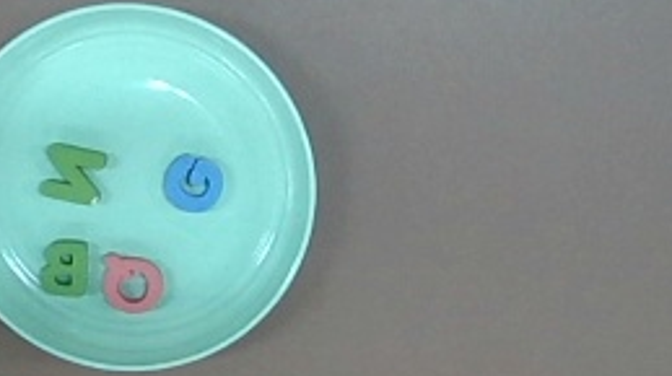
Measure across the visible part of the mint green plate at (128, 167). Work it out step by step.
True span ≈ 19.6 cm
Edges: (129, 6), (129, 369)
Apparent span = 369 - 6 = 363 px
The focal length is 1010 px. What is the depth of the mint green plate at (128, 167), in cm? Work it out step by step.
Depth = focal length · true span / apparent span = 1010 · 19.6 / 363 = 54.5 cm
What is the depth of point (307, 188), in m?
0.538
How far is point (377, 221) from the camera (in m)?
0.567
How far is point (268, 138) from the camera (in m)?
0.547
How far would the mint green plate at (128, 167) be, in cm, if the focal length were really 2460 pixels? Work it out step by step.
Depth = focal length · true span / apparent span = 2460 · 19.6 / 363 = 132.8 cm
